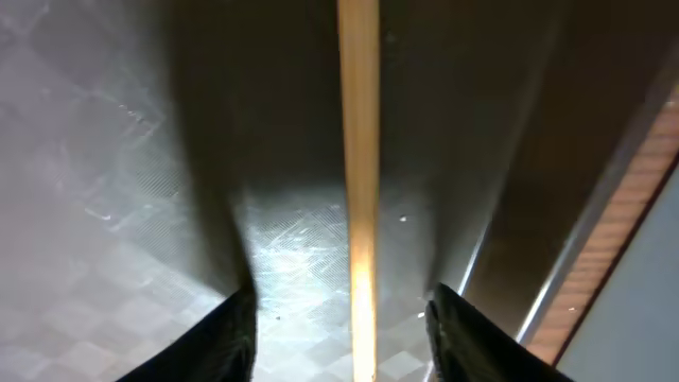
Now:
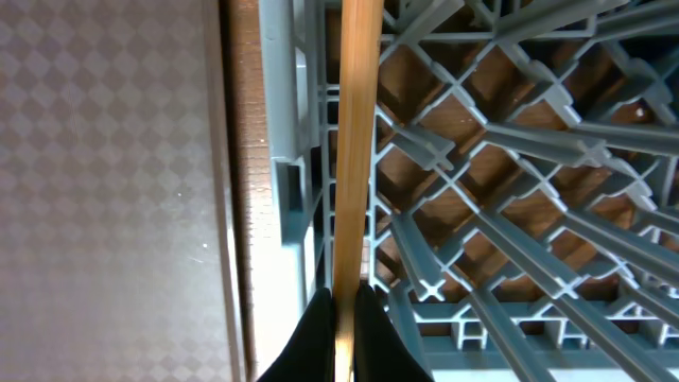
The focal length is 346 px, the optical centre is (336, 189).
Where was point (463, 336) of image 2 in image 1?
out of view
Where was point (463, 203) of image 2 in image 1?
out of view
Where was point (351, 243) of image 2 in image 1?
moved
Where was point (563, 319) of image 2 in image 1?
out of view
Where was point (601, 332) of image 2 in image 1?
out of view
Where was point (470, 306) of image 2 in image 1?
out of view
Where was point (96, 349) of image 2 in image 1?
out of view
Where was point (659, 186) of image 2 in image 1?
out of view
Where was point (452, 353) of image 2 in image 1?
out of view
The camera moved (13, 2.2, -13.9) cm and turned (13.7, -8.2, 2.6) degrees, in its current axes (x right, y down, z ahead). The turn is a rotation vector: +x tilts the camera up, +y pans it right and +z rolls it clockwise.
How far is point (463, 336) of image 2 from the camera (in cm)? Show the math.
In image 1: out of view, so can't triangulate
Estimated depth ≈ 22.8 cm
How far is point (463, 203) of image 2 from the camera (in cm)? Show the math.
In image 1: out of view, so can't triangulate
Estimated depth ≈ 22.1 cm
